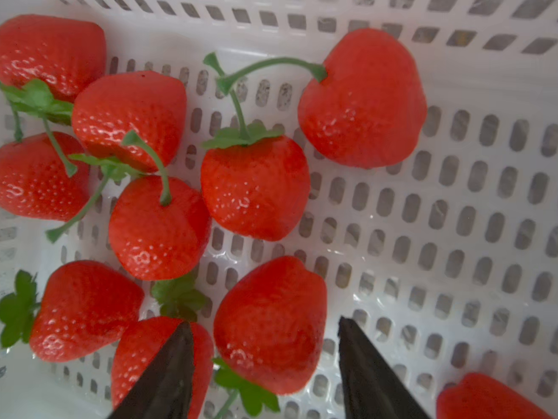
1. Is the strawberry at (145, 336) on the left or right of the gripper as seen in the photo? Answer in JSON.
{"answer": "left"}
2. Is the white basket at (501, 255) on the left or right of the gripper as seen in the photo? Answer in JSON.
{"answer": "right"}
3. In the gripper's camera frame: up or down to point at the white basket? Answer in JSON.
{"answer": "up"}
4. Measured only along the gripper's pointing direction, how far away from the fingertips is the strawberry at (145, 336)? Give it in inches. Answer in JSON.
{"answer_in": 0.4}
